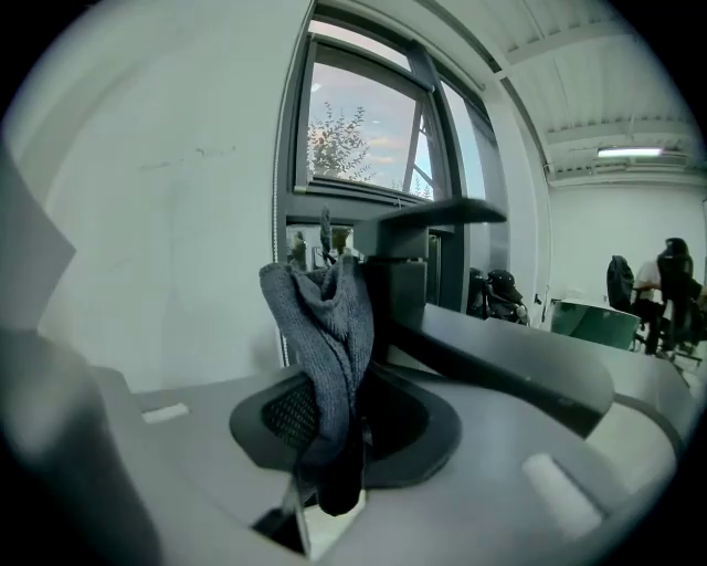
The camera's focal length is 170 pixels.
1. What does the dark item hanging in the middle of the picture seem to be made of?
It seems to be made of soft knitted or woven fabric.
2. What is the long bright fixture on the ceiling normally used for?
It is normally used to light up the room.
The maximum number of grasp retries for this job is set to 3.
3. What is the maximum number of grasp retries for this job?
The maximum is 3 grasp retries.
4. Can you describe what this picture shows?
A fisheye view from a gripper shows a dark grey cloth item held up in front of a pale wall and a dark-framed window, with a person and black chairs in the background of a white room.
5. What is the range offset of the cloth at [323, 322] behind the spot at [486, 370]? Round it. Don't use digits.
four centimetres
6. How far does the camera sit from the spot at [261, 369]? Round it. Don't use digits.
fifteen centimetres
